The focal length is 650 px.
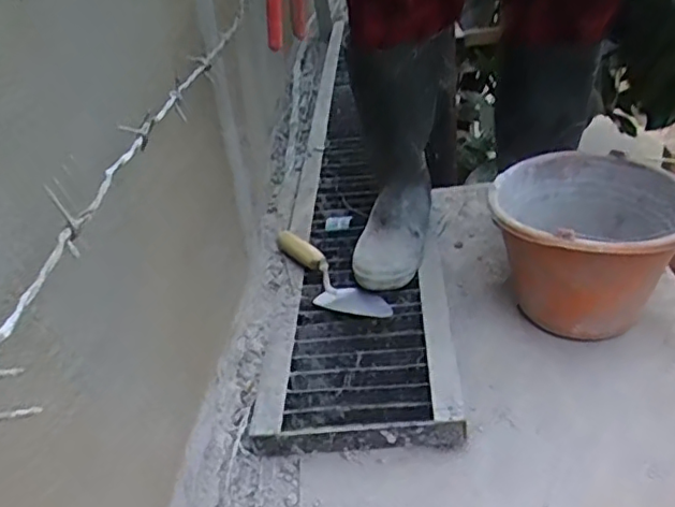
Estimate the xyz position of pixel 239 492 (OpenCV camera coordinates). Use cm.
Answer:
(-11.5, 28.2, 78.3)

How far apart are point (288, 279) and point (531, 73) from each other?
513 mm

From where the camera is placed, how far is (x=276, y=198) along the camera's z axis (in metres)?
1.332

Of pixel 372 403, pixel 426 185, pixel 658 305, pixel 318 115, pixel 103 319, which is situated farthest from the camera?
pixel 318 115

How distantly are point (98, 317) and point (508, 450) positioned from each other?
1.775ft

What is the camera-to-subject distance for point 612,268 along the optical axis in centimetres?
83.5

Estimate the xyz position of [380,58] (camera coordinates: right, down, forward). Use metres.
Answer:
(0.064, -0.289, 0.969)

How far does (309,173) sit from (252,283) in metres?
0.439

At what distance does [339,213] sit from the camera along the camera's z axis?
1.262 metres

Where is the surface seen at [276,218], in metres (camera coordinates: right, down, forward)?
(-0.116, -0.066, 1.257)

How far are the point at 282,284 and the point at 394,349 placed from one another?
23.5 centimetres

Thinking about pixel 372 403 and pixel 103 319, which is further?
pixel 372 403

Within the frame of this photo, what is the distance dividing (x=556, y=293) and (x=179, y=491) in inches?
21.80

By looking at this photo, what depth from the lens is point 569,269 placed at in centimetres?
85.8

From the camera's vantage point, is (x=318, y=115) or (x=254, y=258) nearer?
(x=254, y=258)

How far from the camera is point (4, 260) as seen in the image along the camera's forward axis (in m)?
0.378

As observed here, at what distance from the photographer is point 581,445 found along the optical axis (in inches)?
31.67

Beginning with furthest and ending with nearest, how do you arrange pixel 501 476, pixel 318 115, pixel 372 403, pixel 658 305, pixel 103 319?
pixel 318 115 → pixel 658 305 → pixel 372 403 → pixel 501 476 → pixel 103 319

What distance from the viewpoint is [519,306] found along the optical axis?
997 millimetres

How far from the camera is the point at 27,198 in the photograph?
0.399m

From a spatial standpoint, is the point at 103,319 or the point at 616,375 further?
the point at 616,375

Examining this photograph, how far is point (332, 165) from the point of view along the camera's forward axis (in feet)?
4.682

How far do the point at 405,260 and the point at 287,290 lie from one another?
7.68 inches
